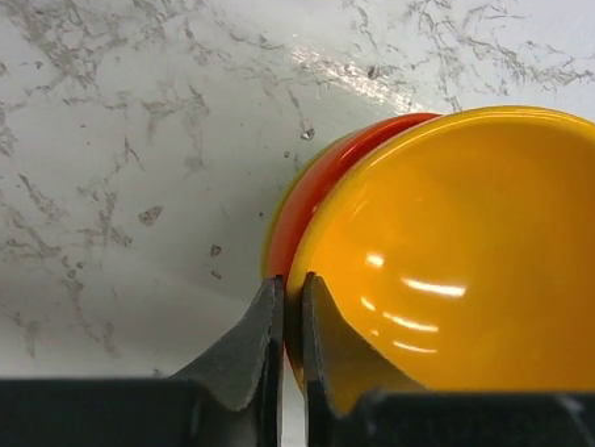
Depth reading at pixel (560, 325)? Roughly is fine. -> approximately 0.17 metres
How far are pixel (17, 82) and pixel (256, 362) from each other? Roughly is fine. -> approximately 0.19 metres
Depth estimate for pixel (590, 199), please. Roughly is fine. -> approximately 0.15 metres
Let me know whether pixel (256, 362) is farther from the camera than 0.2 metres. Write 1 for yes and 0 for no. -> 0
